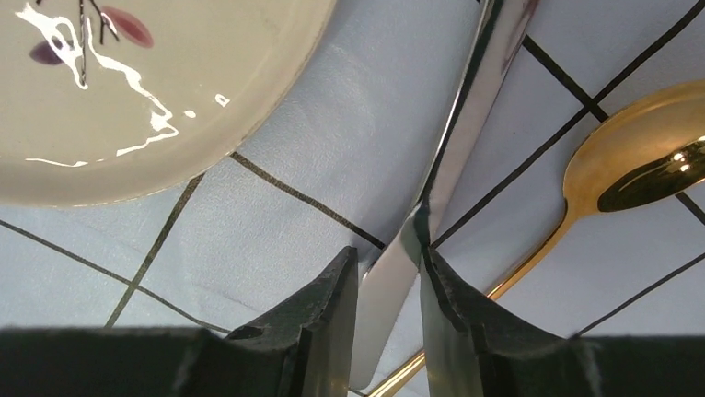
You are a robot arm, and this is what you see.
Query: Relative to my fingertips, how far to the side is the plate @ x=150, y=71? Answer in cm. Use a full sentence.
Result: Compared with the fingertips, the plate sits off to the side by 6.7 centimetres to the left.
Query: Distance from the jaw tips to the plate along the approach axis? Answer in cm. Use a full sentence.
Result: Along the gripper's pointing direction, the plate lies ahead of the fingertips by 1.9 centimetres.
